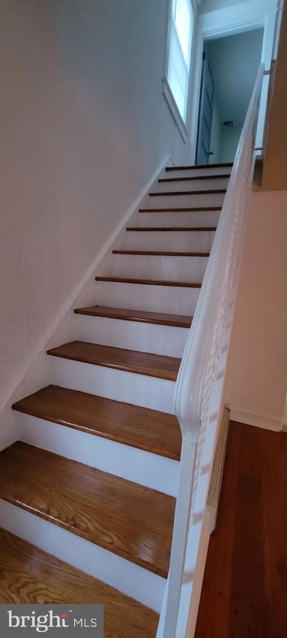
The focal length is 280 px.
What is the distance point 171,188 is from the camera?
2.52 metres

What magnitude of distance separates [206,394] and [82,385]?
88 centimetres

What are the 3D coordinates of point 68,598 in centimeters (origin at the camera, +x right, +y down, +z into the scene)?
(-21, 79, 79)

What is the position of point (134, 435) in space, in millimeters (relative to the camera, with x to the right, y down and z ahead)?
(-33, 418, 999)

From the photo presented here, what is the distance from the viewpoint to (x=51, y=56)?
1223 millimetres

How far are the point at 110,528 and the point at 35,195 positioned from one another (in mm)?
1286

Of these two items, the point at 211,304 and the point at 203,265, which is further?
the point at 203,265

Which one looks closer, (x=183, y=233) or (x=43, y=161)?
(x=43, y=161)

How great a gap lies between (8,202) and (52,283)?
424 mm

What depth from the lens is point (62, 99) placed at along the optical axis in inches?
52.1

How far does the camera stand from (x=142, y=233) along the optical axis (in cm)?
200

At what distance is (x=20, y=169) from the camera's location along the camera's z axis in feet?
3.67

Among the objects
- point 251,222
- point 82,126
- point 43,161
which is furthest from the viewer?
point 251,222

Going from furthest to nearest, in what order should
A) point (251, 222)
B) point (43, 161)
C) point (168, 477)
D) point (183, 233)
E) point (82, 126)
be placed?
point (251, 222) > point (183, 233) > point (82, 126) > point (43, 161) > point (168, 477)

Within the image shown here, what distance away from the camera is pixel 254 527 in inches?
53.4

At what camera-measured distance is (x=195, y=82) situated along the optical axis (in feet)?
11.4

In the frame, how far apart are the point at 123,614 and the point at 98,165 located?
201 cm

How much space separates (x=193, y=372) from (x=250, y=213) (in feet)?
6.97

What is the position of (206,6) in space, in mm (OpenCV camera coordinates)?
(768, -3782, 3361)

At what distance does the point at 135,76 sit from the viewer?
206 cm

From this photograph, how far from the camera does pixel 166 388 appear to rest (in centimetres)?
114

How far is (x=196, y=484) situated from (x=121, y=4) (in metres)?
2.65

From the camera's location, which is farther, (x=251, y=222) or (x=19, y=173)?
(x=251, y=222)
